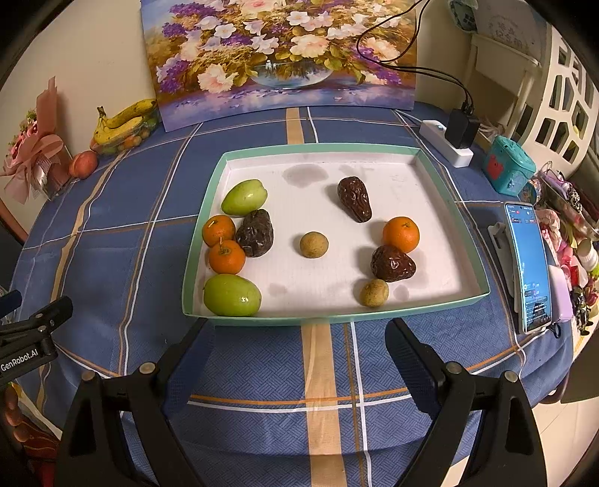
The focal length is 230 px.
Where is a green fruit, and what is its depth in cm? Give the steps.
Position in the image: (229, 295)
Edge pixels: (231, 316), (233, 275)
Span in pixels = √((233 - 231)² + (316 - 275)²) = 41 px
Real span ≈ 3.5 cm
Depth = focal length · real span / span in pixels = 230 · 3.5 / 41 = 19.6 cm
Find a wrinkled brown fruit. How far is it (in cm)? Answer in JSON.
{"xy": [352, 191], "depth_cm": 23.8}
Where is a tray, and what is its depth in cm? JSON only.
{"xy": [298, 288], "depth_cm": 21.4}
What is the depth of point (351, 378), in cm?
16.9
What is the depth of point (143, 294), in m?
0.218
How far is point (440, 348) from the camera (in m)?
0.174
